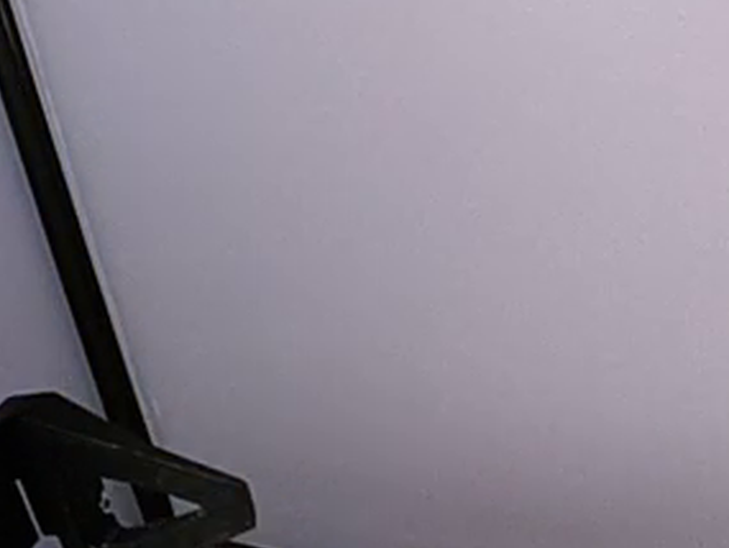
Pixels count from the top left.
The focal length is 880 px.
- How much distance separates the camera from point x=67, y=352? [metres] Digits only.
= 0.947
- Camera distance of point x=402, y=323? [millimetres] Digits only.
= 746
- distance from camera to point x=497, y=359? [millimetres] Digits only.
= 706
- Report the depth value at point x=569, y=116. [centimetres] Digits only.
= 60.3
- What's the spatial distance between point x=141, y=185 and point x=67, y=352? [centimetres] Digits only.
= 22.7
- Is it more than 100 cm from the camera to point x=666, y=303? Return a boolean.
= false
